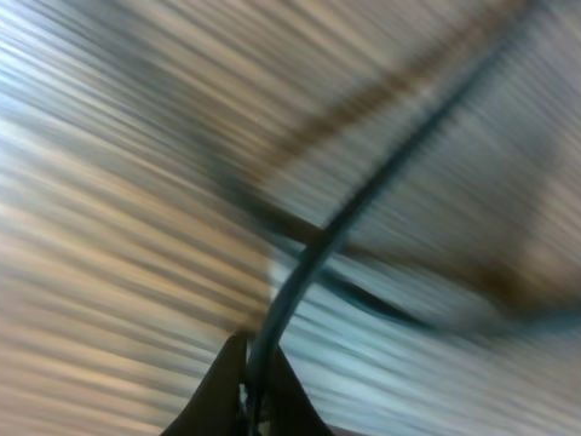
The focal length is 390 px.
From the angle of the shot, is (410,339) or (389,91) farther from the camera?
(410,339)

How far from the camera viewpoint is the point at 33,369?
0.294ft

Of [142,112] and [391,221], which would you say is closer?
[142,112]

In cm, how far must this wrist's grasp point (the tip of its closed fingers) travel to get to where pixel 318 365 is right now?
2.1

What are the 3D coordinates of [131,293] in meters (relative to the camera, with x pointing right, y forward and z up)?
(-0.035, 0.083, -0.017)

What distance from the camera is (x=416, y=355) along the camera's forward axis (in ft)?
0.36

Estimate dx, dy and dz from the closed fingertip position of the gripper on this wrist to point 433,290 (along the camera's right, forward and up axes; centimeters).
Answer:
(4.4, 0.3, 1.7)

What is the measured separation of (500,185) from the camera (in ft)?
0.28

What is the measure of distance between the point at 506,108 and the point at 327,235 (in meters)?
0.04

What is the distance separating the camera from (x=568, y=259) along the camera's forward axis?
0.326 feet

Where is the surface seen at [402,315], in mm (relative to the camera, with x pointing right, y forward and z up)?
(27, 100, -24)

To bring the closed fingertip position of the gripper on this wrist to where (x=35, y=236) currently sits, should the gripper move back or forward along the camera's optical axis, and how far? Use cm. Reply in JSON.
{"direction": "back", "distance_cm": 2.3}

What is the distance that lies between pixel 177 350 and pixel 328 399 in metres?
0.05

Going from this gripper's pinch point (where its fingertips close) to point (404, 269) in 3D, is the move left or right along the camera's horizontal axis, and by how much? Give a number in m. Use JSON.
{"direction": "right", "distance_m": 0.035}

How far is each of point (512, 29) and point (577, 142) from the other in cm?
2.9

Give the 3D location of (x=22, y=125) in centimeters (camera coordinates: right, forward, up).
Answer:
(-4.4, 6.1, 1.5)

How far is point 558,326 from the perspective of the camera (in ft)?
0.37

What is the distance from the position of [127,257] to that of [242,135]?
0.114 ft

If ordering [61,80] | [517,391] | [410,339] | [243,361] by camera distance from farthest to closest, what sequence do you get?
1. [517,391]
2. [410,339]
3. [243,361]
4. [61,80]

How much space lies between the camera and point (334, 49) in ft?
0.21

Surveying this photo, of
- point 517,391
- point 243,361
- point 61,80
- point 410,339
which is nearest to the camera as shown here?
point 61,80

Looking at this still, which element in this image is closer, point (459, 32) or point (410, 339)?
point (459, 32)

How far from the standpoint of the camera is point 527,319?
10.9 cm

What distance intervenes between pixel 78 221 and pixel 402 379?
0.315 feet

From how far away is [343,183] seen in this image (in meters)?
0.08

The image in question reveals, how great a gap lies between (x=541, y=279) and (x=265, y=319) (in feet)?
0.23

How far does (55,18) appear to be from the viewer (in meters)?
0.05
